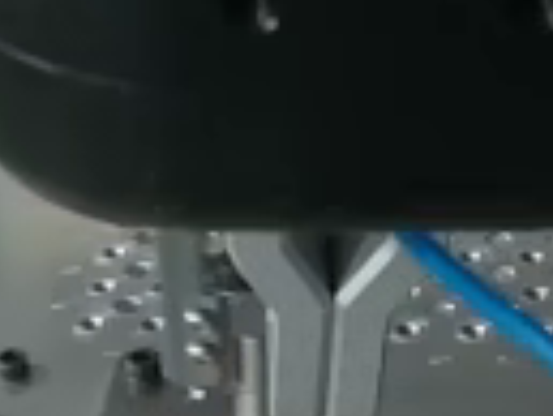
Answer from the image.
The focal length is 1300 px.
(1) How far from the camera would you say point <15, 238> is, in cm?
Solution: approx. 45.6 cm
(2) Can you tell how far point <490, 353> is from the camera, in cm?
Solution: approx. 39.1 cm
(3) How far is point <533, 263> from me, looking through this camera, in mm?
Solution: approx. 430 mm
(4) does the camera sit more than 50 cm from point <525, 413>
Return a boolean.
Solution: false
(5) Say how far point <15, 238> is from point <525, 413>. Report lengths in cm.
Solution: approx. 19.1 cm
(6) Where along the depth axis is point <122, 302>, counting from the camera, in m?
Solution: approx. 0.422 m
